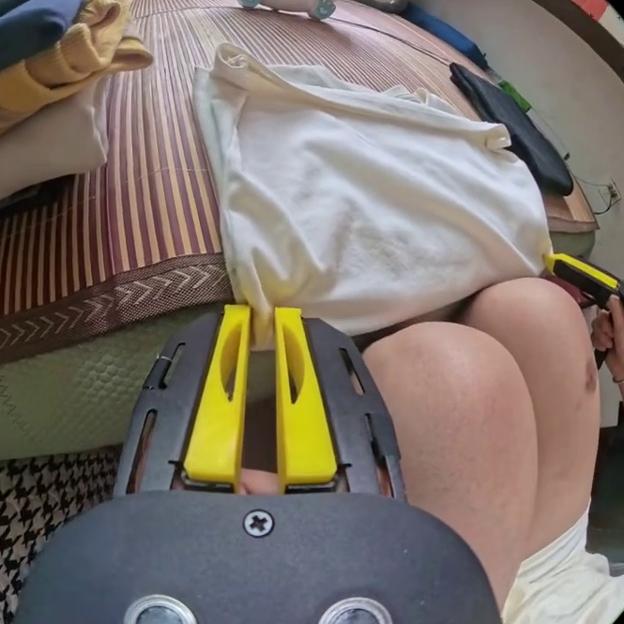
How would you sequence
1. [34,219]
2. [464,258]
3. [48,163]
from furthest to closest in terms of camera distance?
[464,258] → [34,219] → [48,163]

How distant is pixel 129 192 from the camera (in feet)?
0.494

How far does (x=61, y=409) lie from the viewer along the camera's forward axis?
4.75 inches

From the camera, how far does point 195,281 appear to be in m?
0.149

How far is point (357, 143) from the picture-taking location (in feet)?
0.795

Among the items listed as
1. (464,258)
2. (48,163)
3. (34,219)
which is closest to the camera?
(48,163)

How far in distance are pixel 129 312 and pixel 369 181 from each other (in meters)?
0.226

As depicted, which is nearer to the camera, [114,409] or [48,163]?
[48,163]

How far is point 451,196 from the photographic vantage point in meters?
0.271

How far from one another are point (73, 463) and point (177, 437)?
40.8 cm

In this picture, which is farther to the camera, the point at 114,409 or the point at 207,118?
the point at 207,118

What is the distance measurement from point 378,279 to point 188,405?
0.173 metres

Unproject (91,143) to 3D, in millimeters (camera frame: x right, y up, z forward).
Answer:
(-120, 101, 97)

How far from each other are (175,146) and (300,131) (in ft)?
0.381

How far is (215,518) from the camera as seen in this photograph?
0.042 meters

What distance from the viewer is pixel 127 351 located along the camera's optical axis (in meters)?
0.140

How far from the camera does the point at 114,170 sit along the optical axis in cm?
15.1

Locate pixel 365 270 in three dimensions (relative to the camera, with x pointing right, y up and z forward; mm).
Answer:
(42, 32, 204)

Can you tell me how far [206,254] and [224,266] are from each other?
0.047 feet

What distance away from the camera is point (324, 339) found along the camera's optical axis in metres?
0.106

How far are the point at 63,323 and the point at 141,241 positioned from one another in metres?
0.078

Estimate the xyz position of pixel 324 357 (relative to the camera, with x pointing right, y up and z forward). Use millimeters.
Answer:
(5, -16, 97)

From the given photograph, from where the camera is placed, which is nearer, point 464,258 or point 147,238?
point 147,238
